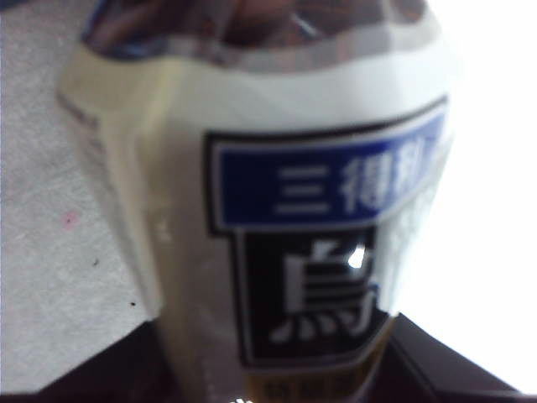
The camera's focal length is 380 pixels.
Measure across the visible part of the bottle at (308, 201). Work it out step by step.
Physical size ≈ 22.7 cm
Edges: (101, 201), (430, 201)
Size in pixels = 430 − 101 = 329 px
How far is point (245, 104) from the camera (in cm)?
7.6
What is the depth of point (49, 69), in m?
0.194
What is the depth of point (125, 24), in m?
0.119
